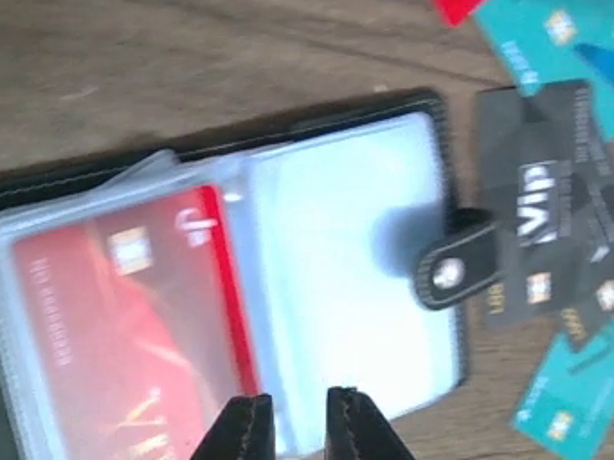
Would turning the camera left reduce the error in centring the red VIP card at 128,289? yes
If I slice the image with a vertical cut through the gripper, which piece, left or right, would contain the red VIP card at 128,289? left
